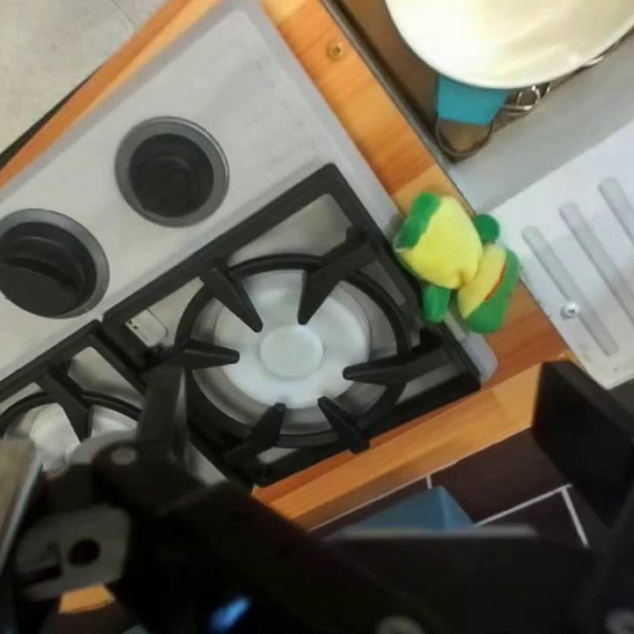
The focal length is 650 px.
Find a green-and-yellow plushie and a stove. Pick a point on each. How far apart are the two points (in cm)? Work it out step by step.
Green-and-yellow plushie: at (446, 247), depth ≈ 27.3 cm
Stove: at (165, 296), depth ≈ 29.9 cm
Difference in the image plane ≈ 12.4 cm
Depth difference = 29.9 - 27.3 = 2.6 cm
Distance = sqrt(difference in the image plane^2 + depth difference^2) = sqrt(12.4^2 + 2.6^2) = 12.7 cm
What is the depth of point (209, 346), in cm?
30.5
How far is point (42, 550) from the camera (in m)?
0.092
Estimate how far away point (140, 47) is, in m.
0.274
